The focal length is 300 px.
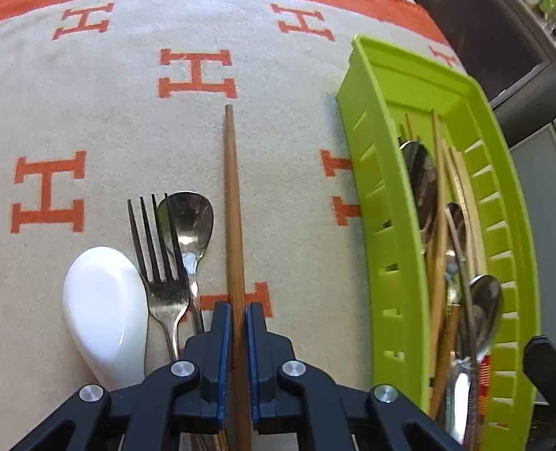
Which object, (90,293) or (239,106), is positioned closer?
(90,293)

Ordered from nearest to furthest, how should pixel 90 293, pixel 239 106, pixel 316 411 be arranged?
pixel 316 411 < pixel 90 293 < pixel 239 106

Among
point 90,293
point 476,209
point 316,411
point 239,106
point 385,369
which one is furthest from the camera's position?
point 476,209

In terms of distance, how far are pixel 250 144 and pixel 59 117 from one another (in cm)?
11.4

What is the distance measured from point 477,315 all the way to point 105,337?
198mm

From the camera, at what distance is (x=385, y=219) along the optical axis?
13.9cm

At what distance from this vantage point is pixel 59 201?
0.396ft

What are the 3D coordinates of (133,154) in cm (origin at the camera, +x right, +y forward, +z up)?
(-7.3, 13.8, 3.7)

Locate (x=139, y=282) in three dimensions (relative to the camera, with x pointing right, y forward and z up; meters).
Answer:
(-0.057, 0.114, -0.024)

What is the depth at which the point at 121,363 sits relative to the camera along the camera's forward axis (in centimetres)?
9.6

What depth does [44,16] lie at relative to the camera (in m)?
0.145

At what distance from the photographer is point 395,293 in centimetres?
12.7

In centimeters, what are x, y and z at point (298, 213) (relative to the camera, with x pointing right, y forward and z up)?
(1.0, 15.3, 0.6)

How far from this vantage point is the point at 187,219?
130 millimetres

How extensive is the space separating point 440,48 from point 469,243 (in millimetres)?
232

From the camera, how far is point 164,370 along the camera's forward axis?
74 mm

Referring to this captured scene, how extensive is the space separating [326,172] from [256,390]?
0.401 feet

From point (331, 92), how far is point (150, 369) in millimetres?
192

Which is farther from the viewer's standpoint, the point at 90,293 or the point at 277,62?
the point at 277,62

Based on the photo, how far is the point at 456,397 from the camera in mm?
134

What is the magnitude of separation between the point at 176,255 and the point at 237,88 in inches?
4.13

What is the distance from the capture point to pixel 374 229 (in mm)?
148
